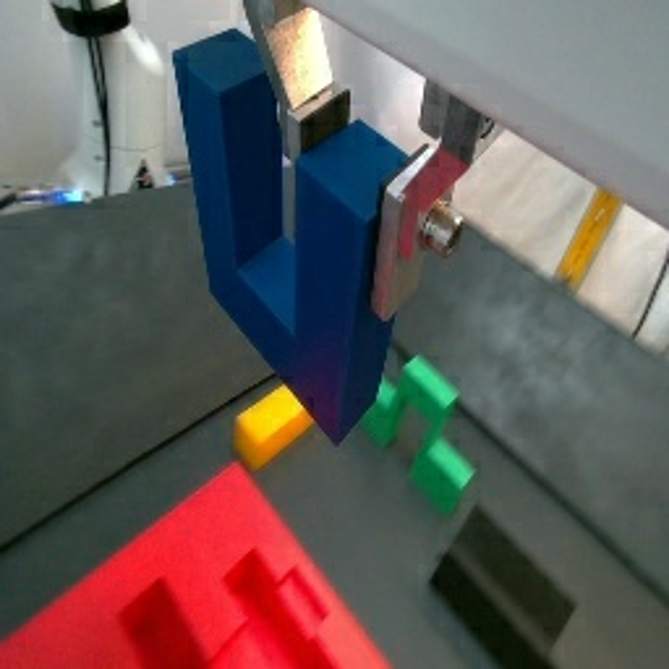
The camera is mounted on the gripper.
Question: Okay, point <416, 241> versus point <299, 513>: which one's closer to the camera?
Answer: Going with point <416, 241>.

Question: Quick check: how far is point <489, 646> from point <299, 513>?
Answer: Close to 211mm.

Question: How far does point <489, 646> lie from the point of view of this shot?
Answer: Close to 393mm.

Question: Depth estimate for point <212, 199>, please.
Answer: It's 178mm away.

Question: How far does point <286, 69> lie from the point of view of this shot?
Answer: It's roughly 120mm from the lens.

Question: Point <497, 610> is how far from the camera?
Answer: Depth: 377mm.

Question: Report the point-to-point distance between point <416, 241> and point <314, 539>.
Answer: Estimated: 360mm.

